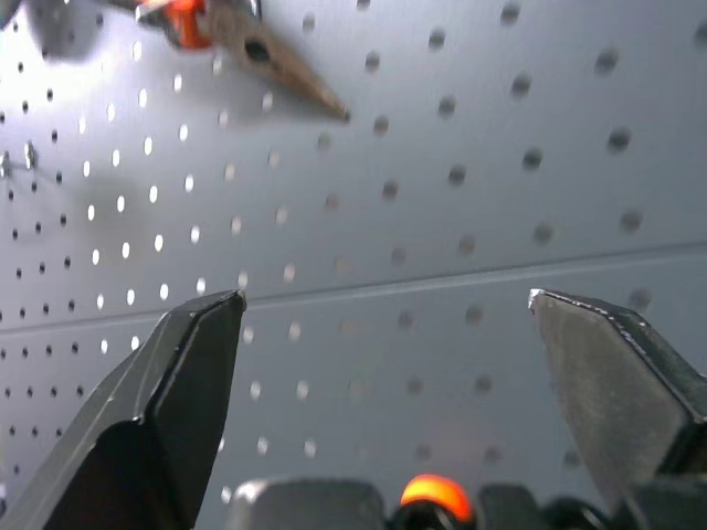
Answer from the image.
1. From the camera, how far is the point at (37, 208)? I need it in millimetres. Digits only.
247
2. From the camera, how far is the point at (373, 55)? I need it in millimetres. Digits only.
158
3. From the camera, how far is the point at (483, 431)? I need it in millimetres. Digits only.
145
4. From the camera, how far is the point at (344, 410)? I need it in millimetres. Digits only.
166
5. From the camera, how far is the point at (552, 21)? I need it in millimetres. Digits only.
134
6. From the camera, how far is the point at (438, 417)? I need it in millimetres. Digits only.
152
